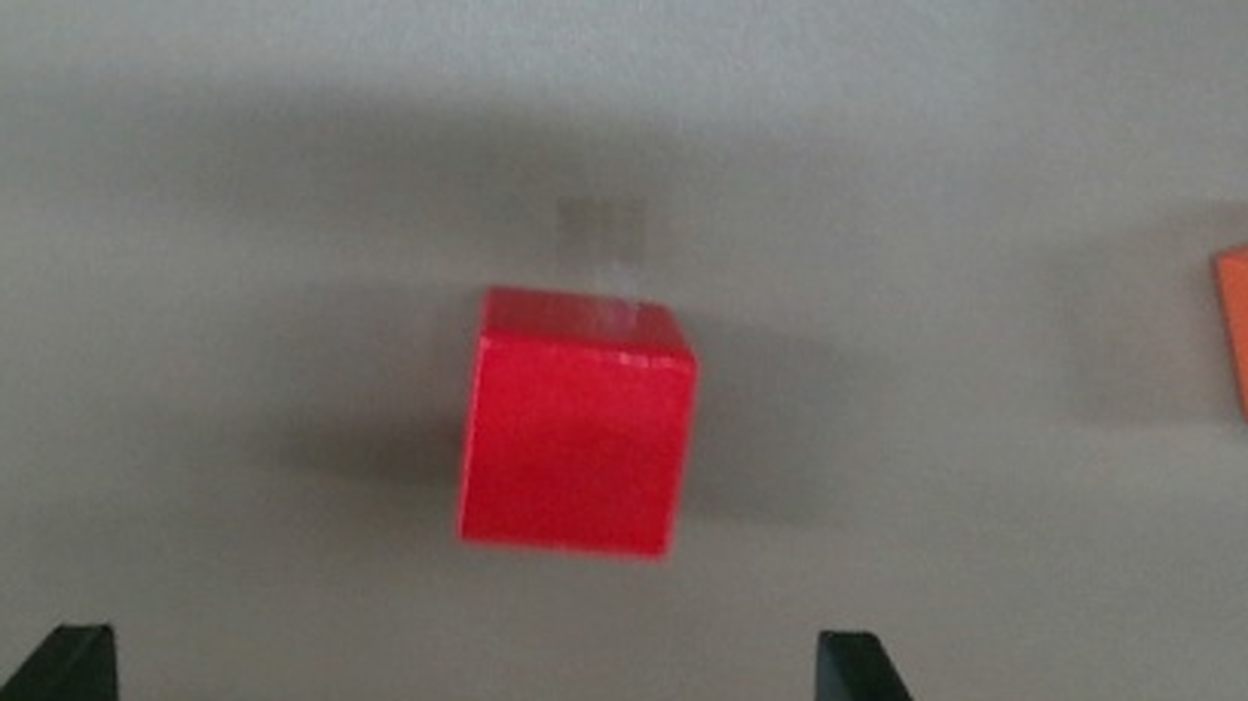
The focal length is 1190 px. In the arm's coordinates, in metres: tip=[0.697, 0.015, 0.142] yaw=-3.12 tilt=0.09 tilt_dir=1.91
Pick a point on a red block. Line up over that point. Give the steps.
Red block: pixel (585, 381)
Going straight down, the gripper lands at: (484, 425)
Gap right in the image ≈ 0.022 m
Gap up in the image ≈ 0.010 m
Image right, in the arm's axes = (cos(yaw), sin(yaw)) = (cos(-3.12), sin(-3.12)) = (-1.000, -0.022)
Image up, in the arm's axes = (-sin(yaw), cos(yaw)) = (0.022, -1.000)
Move = gap right × image right + gap up × image up = 0.022 × (-1.000, -0.022) + 0.010 × (0.022, -1.000) = (-0.022, -0.010) m
Target = tip + move = (0.697, 0.015) + (-0.022, -0.010) = (0.675, 0.005) m
Distance to move = √((-0.022)² + (-0.010)²) = 0.024 m
Lined up before moving (within 0.02 m)? 0.024 ≥ 0.02, so no
